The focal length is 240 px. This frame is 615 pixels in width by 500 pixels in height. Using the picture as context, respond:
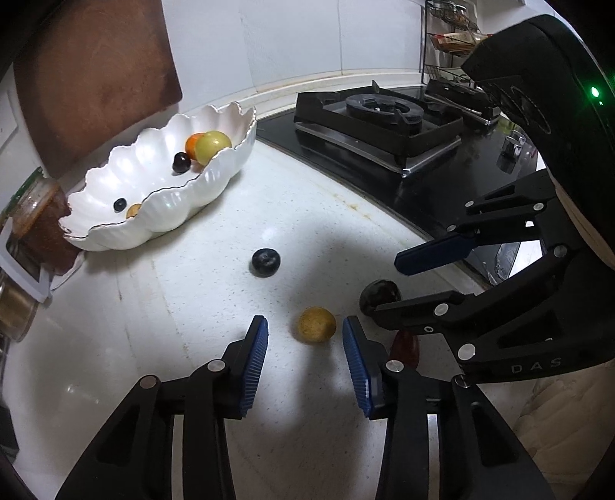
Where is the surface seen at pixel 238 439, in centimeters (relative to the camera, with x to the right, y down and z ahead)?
(-4.1, 10.9, 11.0)

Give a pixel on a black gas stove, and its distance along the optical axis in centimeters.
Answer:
(384, 119), 25.2 centimeters

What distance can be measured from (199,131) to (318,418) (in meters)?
0.40

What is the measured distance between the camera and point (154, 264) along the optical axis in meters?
0.20

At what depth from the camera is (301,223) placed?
0.21 meters

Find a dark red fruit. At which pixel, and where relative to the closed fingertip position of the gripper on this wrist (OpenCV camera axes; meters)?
(405, 343), offset (0.061, 0.014, -0.004)

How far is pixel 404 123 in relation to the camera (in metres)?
0.21

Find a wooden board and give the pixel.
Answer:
(92, 73)

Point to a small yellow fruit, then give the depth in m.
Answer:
(316, 324), 0.136 m

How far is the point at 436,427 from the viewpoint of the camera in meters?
0.10

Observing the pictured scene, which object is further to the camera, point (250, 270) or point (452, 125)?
point (452, 125)

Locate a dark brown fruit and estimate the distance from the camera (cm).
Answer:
(380, 294), 14.1 cm

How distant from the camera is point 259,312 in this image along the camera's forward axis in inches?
6.39

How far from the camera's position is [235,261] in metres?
0.19

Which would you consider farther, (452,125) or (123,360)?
(452,125)

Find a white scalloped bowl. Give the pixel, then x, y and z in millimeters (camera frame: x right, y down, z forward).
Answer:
[161, 207], at (-112, -42, 157)

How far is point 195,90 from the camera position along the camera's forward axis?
310 mm

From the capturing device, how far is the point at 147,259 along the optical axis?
0.20 metres

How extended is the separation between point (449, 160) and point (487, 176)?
0.202 ft

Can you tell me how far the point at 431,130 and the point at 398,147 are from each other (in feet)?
0.20

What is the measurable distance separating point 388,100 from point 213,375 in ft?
1.26

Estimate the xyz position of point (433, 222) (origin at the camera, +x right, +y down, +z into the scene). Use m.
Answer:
(0.118, -0.036, 0.192)
